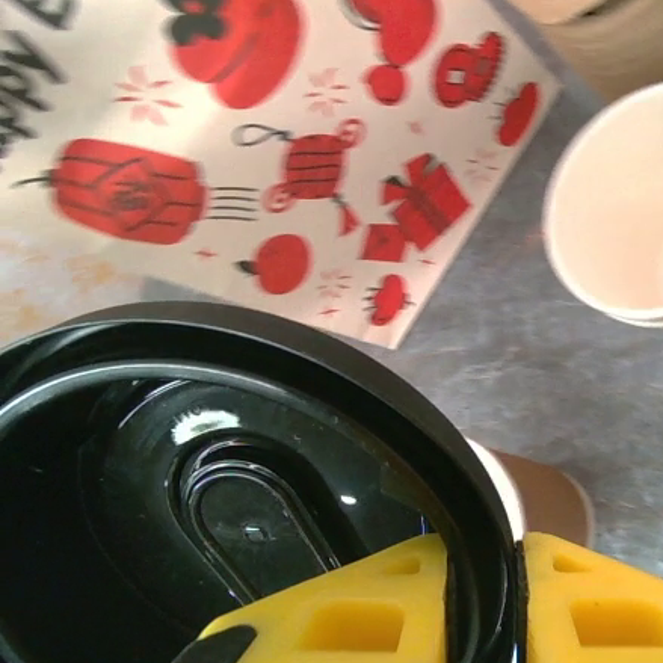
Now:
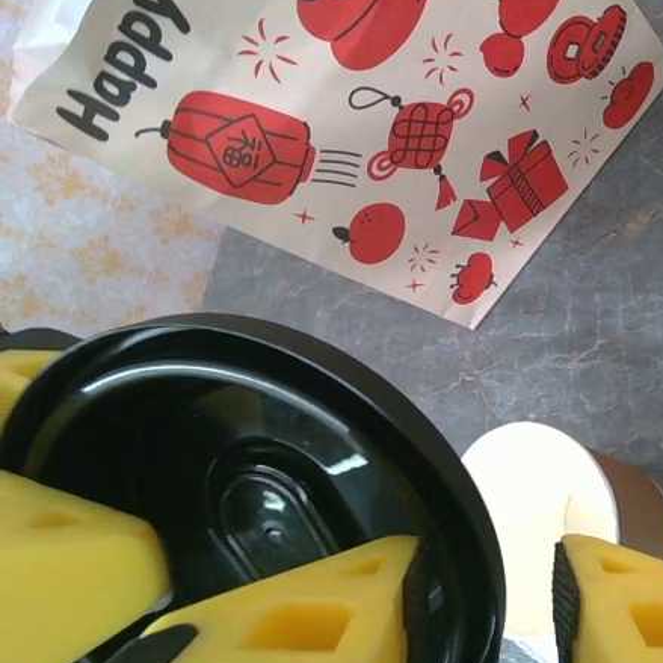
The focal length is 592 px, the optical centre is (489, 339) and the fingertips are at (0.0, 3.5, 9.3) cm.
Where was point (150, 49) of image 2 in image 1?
[27, 100]
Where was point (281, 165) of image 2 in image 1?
[174, 205]
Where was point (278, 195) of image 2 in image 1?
[175, 234]
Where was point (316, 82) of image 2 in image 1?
[200, 122]
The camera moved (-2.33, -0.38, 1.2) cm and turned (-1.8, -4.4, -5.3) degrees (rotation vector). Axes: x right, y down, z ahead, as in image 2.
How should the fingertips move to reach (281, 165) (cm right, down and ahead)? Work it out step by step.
Same point in image 1: (174, 205)
Lens distortion: small
With the camera's turn undone = (174, 205) rotated by (1.8, 4.4, 5.3) degrees = (242, 165)
Disparity in x = 242 - 281 = -39 px
Pixels from centre = 242 - 489 = -247 px
Depth = (focal length * move right - pixels from centre * move ahead) / disparity = (592 * (-2.33) - (-247) * 1.2) / (-39) = (-1379.36 - (-296.4)) / (-39) = -1082.96 / (-39) = 27.8 cm
Right of the camera = (x - centre x) * depth / focal length = (281 - 489) * 27.8 / 592 = -9.8 cm
Down from the camera = (y - centre y) * depth / focal length = (165 - 339) * 27.8 / 592 = -8.2 cm
From the fingertips = (right, down, depth) - fingertips = (-9.8, -8.2, 27.8) - (0.0, 3.5, 9.3) = (-9.8, -11.7, 18.5) cm
Would the fingertips close on that exact spot? no
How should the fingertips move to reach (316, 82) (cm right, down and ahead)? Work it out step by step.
Same point in image 1: (200, 122)
Lens distortion: small
With the camera's turn undone = (200, 122) rotated by (1.8, 4.4, 5.3) degrees = (272, 85)
Disparity in x = 272 - 316 = -44 px
Pixels from centre = 272 - 489 = -217 px
Depth = (focal length * move right - pixels from centre * move ahead) / disparity = (592 * (-2.33) - (-217) * 1.2) / (-44) = (-1379.36 - (-260.4)) / (-44) = -1118.96 / (-44) = 25.4 cm
Right of the camera = (x - centre x) * depth / focal length = (316 - 489) * 25.4 / 592 = -7.4 cm
Down from the camera = (y - centre y) * depth / focal length = (82 - 339) * 25.4 / 592 = -11.0 cm
From the fingertips = (right, down, depth) - fingertips = (-7.4, -11.0, 25.4) - (0.0, 3.5, 9.3) = (-7.4, -14.5, 16.1) cm
Would the fingertips close on that exact spot? no
